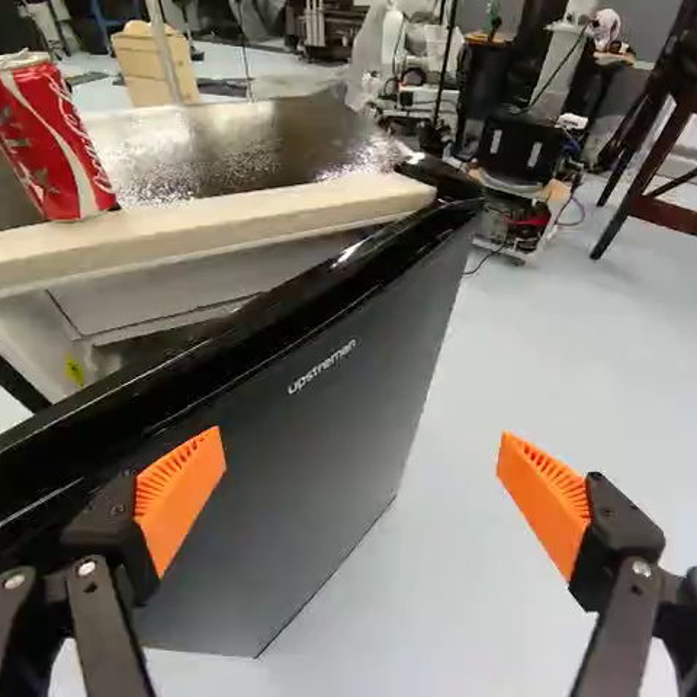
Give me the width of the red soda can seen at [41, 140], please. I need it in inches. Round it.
Probably around 2 inches.

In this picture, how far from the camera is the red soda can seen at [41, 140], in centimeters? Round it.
23 centimeters from the camera.

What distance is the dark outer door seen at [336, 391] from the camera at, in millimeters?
Its depth is about 329 millimeters.

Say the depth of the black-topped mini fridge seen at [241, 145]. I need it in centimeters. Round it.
Roughly 41 centimeters from the viewpoint.

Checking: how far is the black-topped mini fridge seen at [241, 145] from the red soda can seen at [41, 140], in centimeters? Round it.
Around 22 centimeters, point to point.

